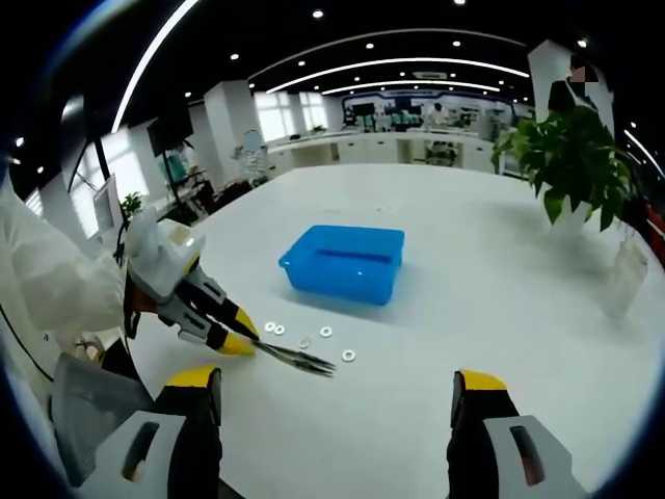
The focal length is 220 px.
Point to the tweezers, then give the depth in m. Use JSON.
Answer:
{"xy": [297, 359], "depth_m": 0.240}

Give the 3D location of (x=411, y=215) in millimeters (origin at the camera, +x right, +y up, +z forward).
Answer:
(178, 120, 481)

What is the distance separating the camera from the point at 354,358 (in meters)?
0.230

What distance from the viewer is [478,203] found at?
0.500 meters

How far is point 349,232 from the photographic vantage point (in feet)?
1.202

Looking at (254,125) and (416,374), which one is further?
(254,125)

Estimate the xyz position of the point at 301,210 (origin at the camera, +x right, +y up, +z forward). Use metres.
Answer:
(-0.096, 0.161, 0.606)

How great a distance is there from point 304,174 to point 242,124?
355.0 cm

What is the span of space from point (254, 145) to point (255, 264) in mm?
2118

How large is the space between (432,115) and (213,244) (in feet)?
18.010

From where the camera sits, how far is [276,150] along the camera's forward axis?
2971 millimetres

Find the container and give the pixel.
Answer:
[344, 271]

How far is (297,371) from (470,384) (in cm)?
19.3

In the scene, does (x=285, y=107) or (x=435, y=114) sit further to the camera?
(x=285, y=107)

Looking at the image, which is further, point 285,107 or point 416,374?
point 285,107

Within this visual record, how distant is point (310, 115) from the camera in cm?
529.5

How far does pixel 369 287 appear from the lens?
0.274 m

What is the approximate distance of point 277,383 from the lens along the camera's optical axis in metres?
0.217

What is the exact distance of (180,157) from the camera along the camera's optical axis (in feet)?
4.226
